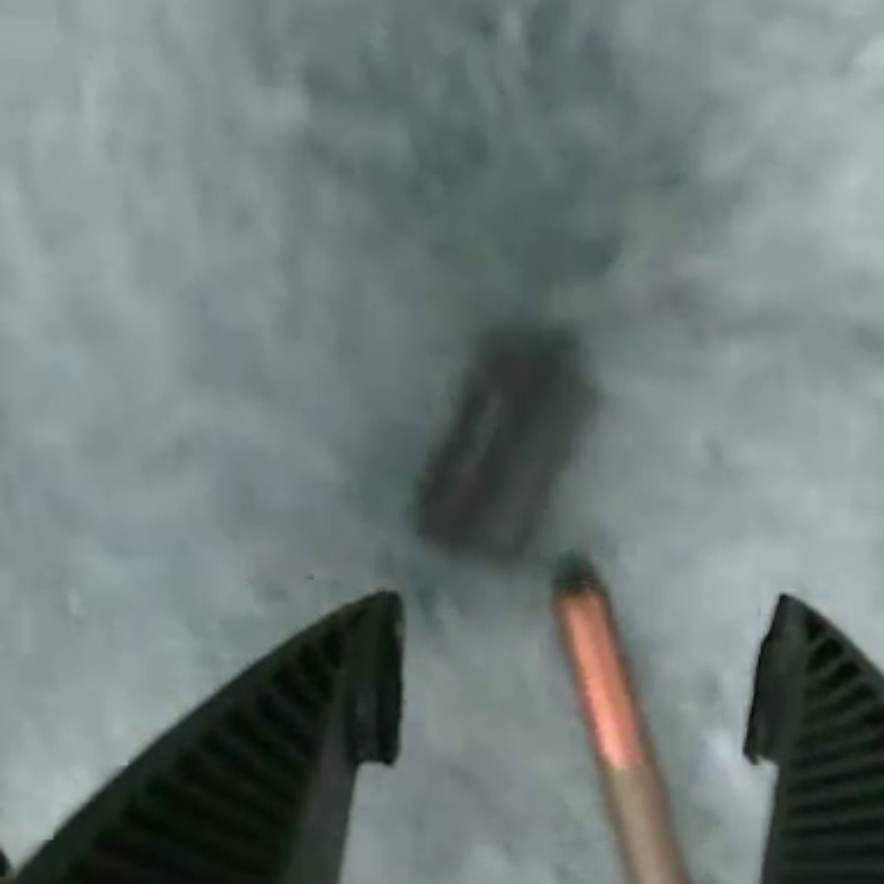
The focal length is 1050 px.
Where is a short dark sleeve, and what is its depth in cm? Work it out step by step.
Location: (505, 440)
Edges: (461, 552), (552, 328)
Span in pixels = √((552 - 461)² + (552 - 328)²) = 242 px
Actual span ≈ 4.1 cm
Distance = focal length × actual span / span in pixels = 1050 × 4.1 / 242 = 17.8 cm
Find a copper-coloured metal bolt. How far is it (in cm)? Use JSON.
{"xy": [617, 733], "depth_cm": 17.1}
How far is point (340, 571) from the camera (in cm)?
17.8
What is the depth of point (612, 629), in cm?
17.4
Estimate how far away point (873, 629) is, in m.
0.175
